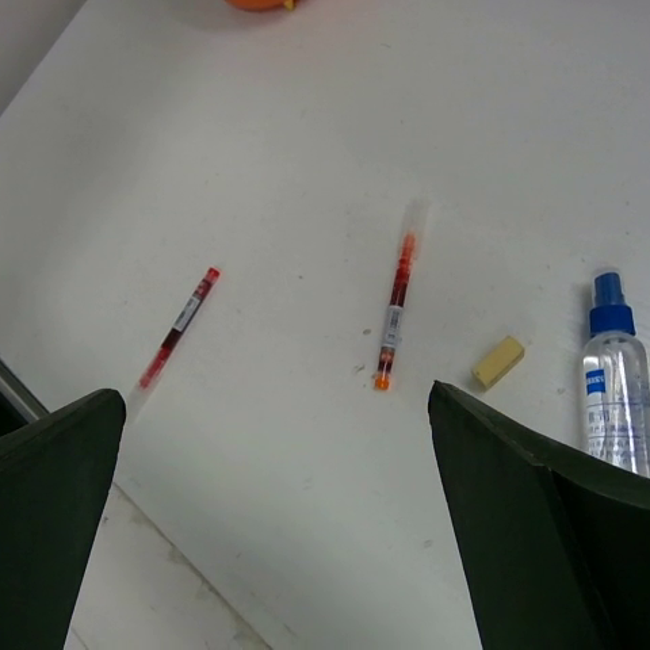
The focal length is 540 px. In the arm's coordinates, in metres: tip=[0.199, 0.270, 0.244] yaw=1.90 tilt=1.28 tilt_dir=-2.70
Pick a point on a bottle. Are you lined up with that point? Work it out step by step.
Bottle: pixel (618, 398)
Where the gripper would land if lowered straight down: (411, 479)
Gap right in the picture ≈ 0.120 m
Gap up in the picture ≈ 0.033 m
Picture right, in the arm's axes = (cos(yaw), sin(yaw)) = (cos(1.90), sin(1.90)) = (-0.323, 0.946)
Picture up, in the arm's axes = (-sin(yaw), cos(yaw)) = (-0.946, -0.323)
Move = gap right · picture right + gap up · picture up = 0.120 · (-0.323, 0.946) + 0.033 · (-0.946, -0.323) = (-0.070, 0.103) m
Goal = tip + move = (0.199, 0.270) + (-0.070, 0.103) = (0.129, 0.373) m
Length of the move = √((-0.070)² + 0.103²) = 0.125 m
Lined up (within 0.02 m)? 0.125 ≥ 0.02, so no
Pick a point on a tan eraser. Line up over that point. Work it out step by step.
Tan eraser: pixel (505, 355)
Where the gripper would land if lowered straight down: (411, 479)
Gap right in the picture ≈ 0.066 m
Gap up in the picture ≈ 0.067 m
Picture right, in the arm's axes = (cos(yaw), sin(yaw)) = (cos(1.90), sin(1.90)) = (-0.323, 0.946)
Picture up, in the arm's axes = (-sin(yaw), cos(yaw)) = (-0.946, -0.323)
Move = gap right · picture right + gap up · picture up = 0.066 · (-0.323, 0.946) + 0.067 · (-0.946, -0.323) = (-0.085, 0.041) m
Goal = tip + move = (0.199, 0.270) + (-0.085, 0.041) = (0.114, 0.311) m
Length of the move = √((-0.085)² + 0.041²) = 0.094 m
Already lined up (within 0.02 m)? 0.094 ≥ 0.02, so no
